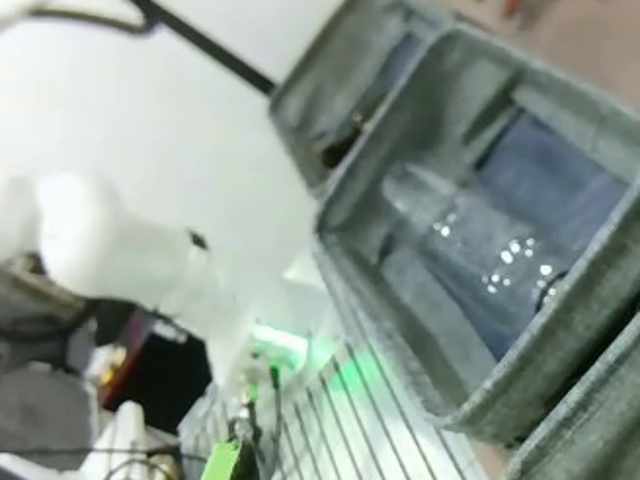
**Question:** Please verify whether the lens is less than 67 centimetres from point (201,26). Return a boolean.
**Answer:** False

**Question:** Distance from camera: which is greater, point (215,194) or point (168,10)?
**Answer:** Point (215,194)

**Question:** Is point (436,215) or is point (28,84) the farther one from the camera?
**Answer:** Point (28,84)

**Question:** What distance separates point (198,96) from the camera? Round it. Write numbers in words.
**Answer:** One hundred forty-six centimetres

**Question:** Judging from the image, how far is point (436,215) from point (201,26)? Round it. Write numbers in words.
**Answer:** Ninety-two centimetres

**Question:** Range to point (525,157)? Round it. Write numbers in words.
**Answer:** Fifty-seven centimetres

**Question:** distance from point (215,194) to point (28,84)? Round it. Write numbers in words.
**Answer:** Forty-nine centimetres

